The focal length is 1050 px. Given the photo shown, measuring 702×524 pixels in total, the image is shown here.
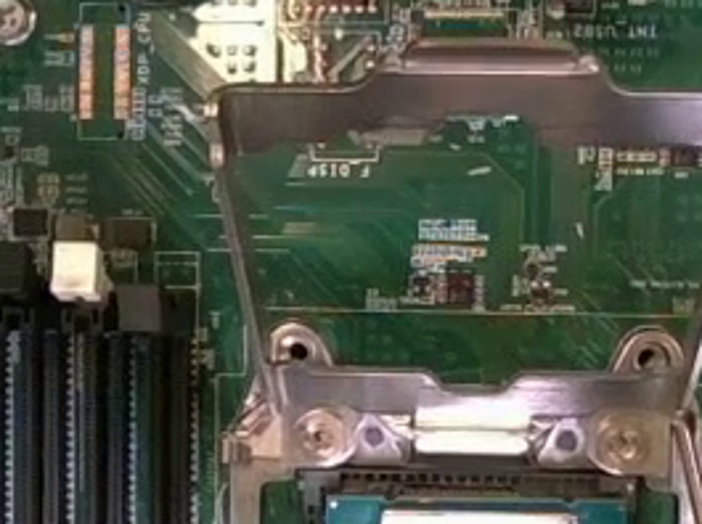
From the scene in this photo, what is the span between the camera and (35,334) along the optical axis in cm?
16.4

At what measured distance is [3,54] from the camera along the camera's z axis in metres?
0.172

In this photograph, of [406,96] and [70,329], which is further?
[70,329]

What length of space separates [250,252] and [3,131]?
4.9 cm

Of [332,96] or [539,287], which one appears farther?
[539,287]

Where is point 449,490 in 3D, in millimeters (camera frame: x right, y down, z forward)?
(15, 36, 159)

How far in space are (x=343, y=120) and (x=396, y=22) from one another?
5.5 cm

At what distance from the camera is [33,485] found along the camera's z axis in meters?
0.167

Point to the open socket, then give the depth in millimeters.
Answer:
(464,493), 158 millimeters

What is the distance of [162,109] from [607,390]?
82mm

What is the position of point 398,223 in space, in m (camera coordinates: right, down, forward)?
(0.008, -0.006, 0.166)

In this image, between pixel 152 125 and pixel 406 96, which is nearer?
pixel 406 96

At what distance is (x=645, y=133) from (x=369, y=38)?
2.48 inches

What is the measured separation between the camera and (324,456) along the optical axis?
0.521 feet

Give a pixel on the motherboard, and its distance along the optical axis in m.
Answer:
[480,239], 0.165 m

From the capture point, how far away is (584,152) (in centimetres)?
16.3

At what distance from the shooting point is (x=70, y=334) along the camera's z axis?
164mm

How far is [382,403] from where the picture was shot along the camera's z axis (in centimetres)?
15.6

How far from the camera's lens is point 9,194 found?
172 millimetres
